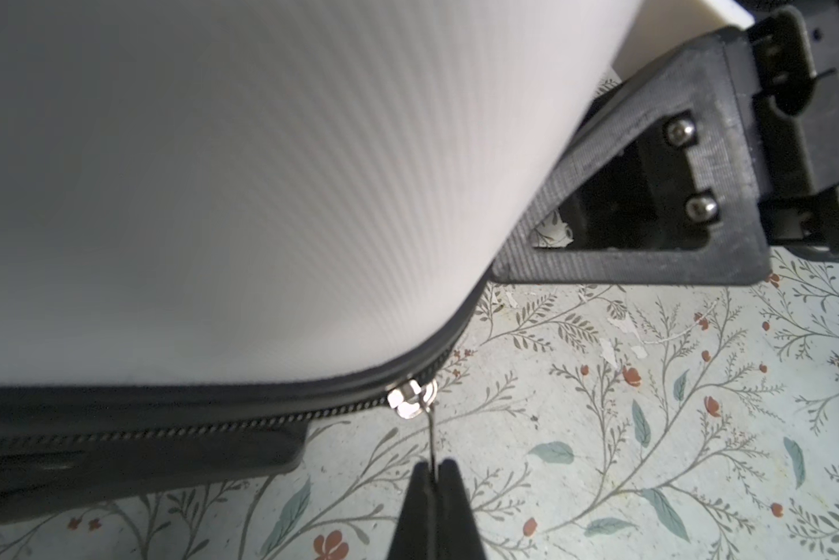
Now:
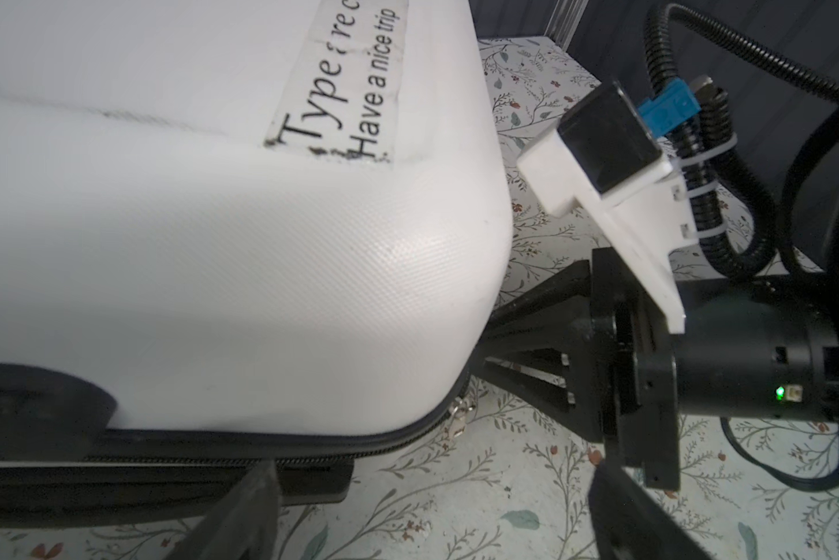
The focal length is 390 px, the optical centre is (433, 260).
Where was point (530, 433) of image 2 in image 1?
[557, 352]
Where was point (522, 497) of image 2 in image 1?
[551, 427]
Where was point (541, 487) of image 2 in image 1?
[572, 414]
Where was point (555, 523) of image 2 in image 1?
[591, 454]
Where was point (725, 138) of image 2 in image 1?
moved
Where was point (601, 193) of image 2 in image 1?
moved
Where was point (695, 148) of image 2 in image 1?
moved
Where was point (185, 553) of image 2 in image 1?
on the gripper
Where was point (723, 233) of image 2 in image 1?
moved
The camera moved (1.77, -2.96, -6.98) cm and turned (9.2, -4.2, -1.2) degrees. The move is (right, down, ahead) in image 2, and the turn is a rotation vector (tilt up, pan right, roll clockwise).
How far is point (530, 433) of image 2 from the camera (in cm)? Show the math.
Same point in image 1: (557, 352)
Lens distortion: small, but non-square pixels can throw off triangulation
Depth by eye ~ 28.6 cm
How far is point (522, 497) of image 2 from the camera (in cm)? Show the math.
Same point in image 1: (551, 427)
Lens distortion: small, but non-square pixels can throw off triangulation
Depth by eye ~ 26.0 cm
